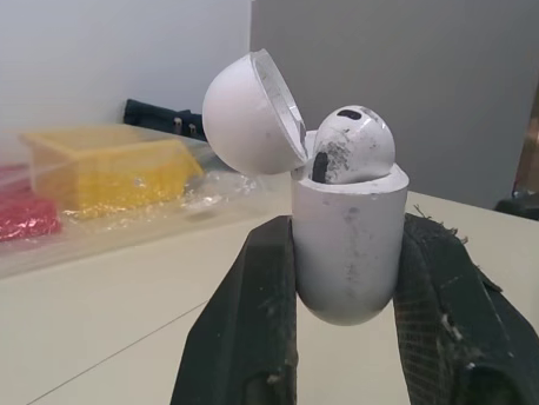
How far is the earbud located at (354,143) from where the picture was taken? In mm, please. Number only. 78
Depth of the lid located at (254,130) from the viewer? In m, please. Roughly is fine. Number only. 0.07
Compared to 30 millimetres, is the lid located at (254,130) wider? no
